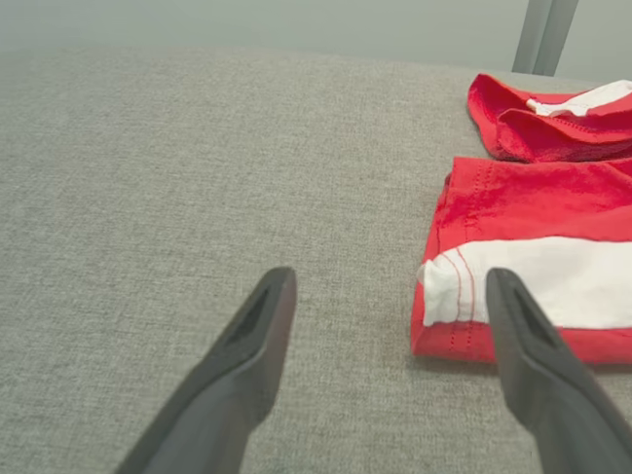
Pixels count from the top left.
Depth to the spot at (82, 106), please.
29.1 cm

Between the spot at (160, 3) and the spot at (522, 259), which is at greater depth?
the spot at (160, 3)

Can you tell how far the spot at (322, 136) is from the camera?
26.4 cm

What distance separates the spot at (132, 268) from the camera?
19.3 cm

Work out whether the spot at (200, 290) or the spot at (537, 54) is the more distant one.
the spot at (537, 54)

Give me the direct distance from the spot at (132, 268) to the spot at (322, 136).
12.2 cm

